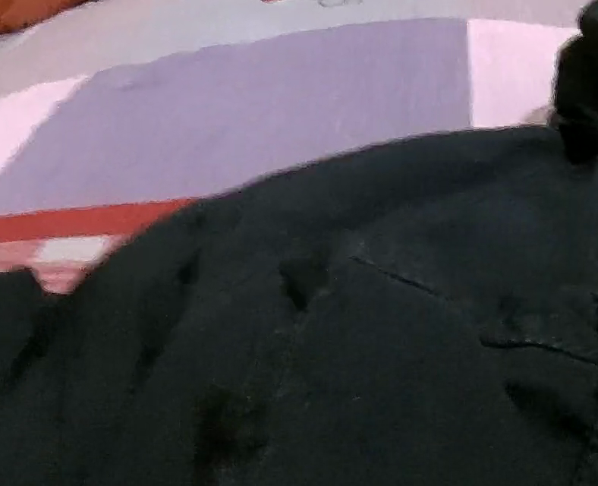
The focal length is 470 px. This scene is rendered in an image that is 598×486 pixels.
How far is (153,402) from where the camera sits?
11.2cm

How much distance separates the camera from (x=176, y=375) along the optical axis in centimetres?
11.3

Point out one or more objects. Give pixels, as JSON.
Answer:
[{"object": "large dark navy jacket", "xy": [401, 318]}]

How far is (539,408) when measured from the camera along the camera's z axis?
0.285 feet

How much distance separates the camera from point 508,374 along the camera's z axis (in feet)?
0.302
